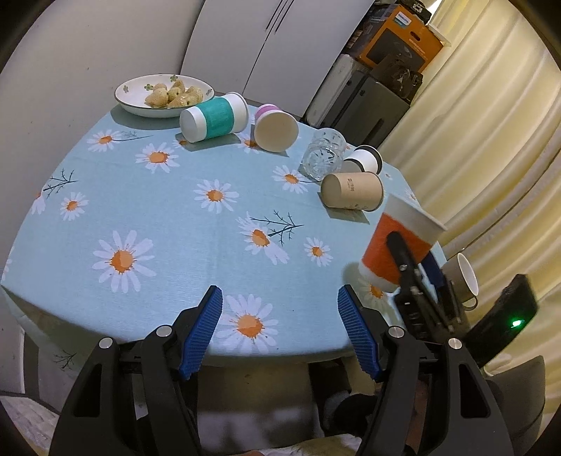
Q: Please tell me the depth of the orange-sleeved paper cup at <419, 228> as seen from the camera. In millimetres, please.
A: ~174 mm.
Q: So how far away from us is the pink cup at <275, 125> in this picture, in millimetres?
A: ~323 mm.
Q: Can you tell whether the brown paper cup at <343, 190> is broader than 100 mm? Answer yes or no.
A: No.
Q: What is the depth value of the brown paper cup at <343, 190>, in millimetres?
A: ~296 mm.
